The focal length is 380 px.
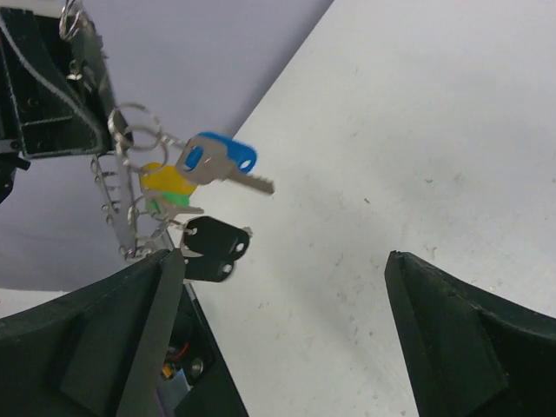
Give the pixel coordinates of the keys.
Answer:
(217, 162)

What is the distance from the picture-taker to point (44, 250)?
0.805 m

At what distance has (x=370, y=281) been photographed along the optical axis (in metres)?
0.498

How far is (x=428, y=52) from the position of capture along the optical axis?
0.568 metres

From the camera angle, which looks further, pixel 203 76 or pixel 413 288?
pixel 203 76

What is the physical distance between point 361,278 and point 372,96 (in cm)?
29.9

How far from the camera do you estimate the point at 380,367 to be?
44.9 cm

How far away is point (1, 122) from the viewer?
10.70 inches

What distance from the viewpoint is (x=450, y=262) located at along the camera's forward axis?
1.436 feet

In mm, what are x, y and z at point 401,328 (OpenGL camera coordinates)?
(42, -41, -127)

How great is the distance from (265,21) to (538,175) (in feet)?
1.899

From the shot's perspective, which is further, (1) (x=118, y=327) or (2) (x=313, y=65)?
(2) (x=313, y=65)

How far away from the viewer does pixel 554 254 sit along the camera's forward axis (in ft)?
1.216

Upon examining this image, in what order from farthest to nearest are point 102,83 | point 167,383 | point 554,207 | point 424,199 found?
point 167,383
point 424,199
point 554,207
point 102,83

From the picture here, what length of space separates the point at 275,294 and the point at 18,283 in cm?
59.4

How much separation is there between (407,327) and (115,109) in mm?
225

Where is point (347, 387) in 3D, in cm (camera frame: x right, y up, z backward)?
(8.7, -22.5, -46.7)

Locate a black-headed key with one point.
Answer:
(213, 239)

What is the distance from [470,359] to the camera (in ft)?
0.259
